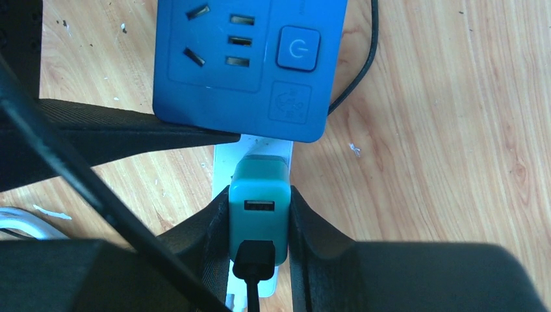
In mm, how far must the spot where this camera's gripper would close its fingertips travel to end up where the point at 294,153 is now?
47

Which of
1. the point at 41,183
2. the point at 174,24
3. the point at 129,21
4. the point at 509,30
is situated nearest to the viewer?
the point at 174,24

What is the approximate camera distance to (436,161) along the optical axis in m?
0.175

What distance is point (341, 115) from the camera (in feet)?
0.577

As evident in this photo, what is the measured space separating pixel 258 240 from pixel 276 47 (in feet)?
0.251

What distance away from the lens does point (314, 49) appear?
87 millimetres

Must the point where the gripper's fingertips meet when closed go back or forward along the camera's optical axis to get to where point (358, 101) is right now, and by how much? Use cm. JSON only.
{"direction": "forward", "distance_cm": 2.3}

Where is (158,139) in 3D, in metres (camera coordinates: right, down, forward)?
(-0.036, -0.005, 0.087)

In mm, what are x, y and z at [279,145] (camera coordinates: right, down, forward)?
(4, -4, 148)

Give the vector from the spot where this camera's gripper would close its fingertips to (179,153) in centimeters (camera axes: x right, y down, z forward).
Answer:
(-6.0, -2.0, 4.9)

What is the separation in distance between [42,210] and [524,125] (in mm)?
350

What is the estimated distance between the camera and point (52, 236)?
22.3 centimetres

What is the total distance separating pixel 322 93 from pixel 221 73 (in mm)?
34

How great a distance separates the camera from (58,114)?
7.9 cm

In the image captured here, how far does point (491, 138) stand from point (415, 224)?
0.070 metres

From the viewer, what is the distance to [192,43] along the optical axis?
0.088 m

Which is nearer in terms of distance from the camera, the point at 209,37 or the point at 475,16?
the point at 209,37

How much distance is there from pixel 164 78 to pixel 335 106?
0.111 m

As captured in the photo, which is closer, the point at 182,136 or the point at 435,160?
the point at 182,136

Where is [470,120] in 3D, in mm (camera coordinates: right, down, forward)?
(118, -20, 166)

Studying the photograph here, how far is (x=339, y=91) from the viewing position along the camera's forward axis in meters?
0.172

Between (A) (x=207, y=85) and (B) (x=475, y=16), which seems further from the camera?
(B) (x=475, y=16)

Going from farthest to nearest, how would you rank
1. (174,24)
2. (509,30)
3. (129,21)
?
(129,21)
(509,30)
(174,24)

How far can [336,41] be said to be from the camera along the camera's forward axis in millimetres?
88

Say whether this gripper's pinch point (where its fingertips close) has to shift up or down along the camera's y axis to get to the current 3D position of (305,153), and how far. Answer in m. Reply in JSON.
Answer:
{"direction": "up", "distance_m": 0.020}

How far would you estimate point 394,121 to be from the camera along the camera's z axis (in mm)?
172

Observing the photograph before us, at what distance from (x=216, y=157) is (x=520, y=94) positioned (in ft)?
0.579
